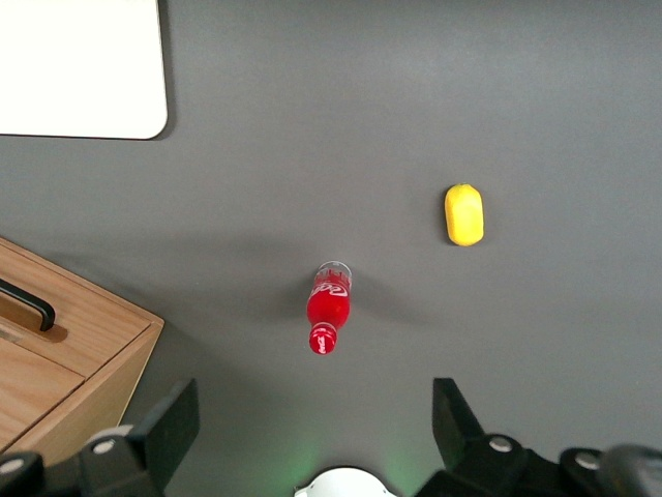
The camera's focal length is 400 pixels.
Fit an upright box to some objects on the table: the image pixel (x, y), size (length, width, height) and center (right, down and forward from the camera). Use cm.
- red soda bottle: [329, 302]; [4.8, 4.0, 18.5]; [0.0, 6.1, 49.1] cm

